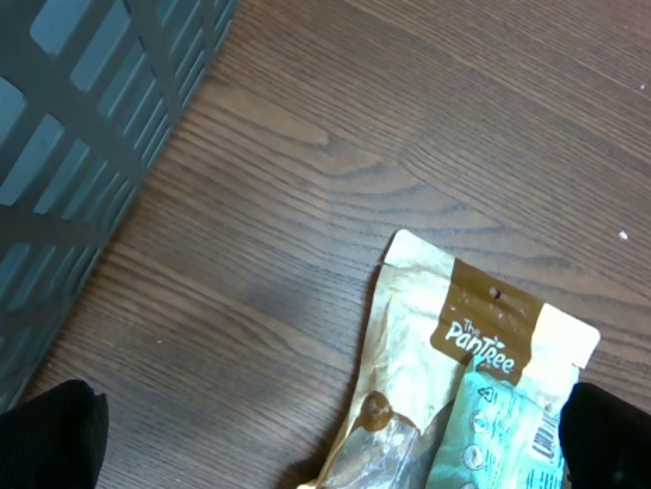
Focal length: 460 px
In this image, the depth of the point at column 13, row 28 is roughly 10 cm.
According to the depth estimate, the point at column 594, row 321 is 31 cm from the camera.
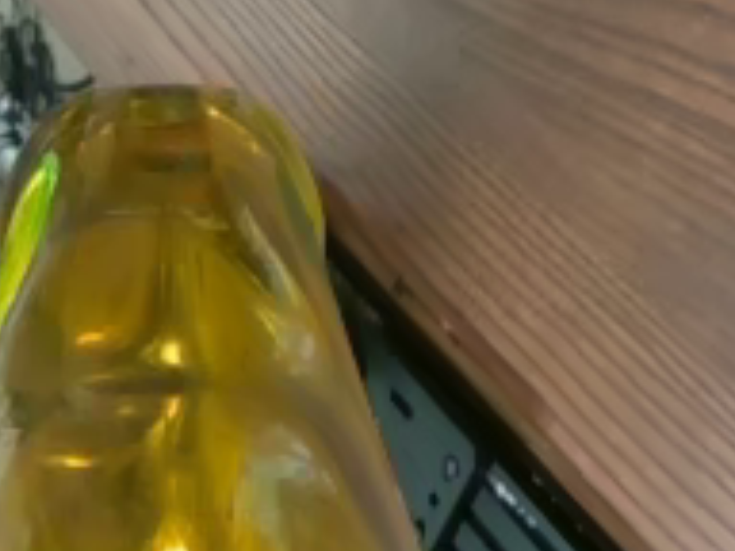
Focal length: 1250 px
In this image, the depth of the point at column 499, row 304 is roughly 51 cm.
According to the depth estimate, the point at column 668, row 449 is 45 cm from the camera.
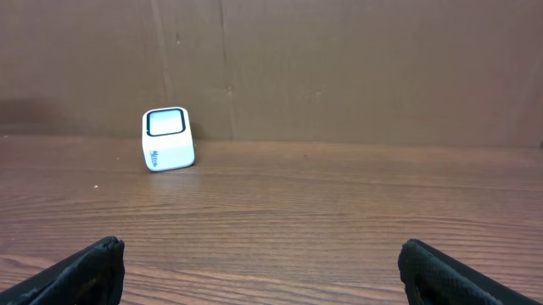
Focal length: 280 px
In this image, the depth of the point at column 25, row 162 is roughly 57 cm.
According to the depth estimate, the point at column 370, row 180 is 47 cm from the camera.
